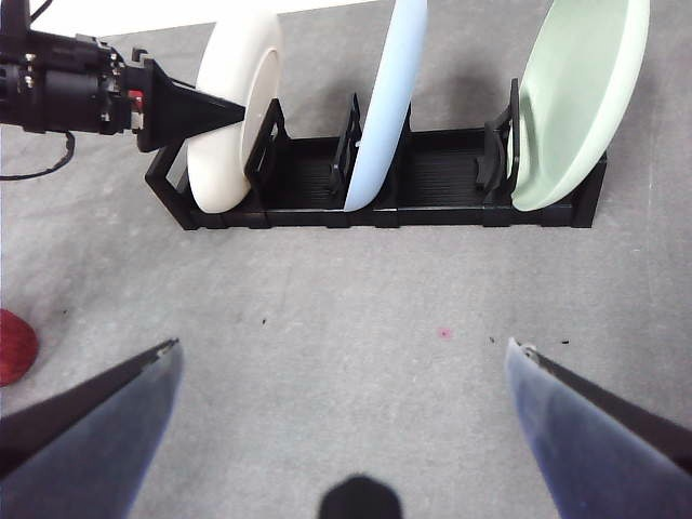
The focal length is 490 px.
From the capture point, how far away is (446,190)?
0.468 m

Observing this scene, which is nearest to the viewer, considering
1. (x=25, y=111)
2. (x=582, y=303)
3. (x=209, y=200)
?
(x=25, y=111)

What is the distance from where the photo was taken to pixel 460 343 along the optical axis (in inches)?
15.11

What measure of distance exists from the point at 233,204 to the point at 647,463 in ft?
1.357

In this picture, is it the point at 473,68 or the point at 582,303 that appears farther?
the point at 473,68

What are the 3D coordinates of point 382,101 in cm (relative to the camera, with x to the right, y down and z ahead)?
(1.8, -10.5, 32.6)

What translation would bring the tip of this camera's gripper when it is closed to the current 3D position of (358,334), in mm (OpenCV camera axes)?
(3, 38, 272)

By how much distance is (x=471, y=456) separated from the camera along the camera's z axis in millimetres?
335

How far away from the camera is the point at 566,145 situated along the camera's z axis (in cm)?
35.9

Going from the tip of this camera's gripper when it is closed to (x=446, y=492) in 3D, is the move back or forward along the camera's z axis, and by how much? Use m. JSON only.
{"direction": "forward", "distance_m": 0.192}

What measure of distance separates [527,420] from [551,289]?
0.972ft

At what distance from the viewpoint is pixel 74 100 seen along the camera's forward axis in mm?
314

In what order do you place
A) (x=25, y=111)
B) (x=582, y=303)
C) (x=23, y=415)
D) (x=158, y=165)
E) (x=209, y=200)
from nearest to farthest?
(x=23, y=415) < (x=25, y=111) < (x=582, y=303) < (x=209, y=200) < (x=158, y=165)

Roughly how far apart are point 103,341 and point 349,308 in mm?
235

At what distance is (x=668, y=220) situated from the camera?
406mm

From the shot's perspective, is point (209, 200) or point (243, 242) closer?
point (209, 200)

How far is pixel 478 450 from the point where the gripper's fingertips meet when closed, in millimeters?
245

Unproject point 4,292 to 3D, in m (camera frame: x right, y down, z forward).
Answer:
(-0.373, 0.037, 0.522)

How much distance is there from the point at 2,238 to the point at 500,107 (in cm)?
58.9

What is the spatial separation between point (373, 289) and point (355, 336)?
0.047 metres

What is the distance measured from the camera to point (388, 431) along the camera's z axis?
356 mm

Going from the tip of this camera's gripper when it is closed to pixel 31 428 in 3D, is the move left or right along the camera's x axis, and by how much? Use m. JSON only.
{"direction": "left", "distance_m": 0.053}

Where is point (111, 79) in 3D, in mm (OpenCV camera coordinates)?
(-158, -117, 320)

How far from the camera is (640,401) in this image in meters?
0.332

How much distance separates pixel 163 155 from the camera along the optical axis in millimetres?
471

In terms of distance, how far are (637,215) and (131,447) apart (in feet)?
1.411

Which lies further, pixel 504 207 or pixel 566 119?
pixel 504 207
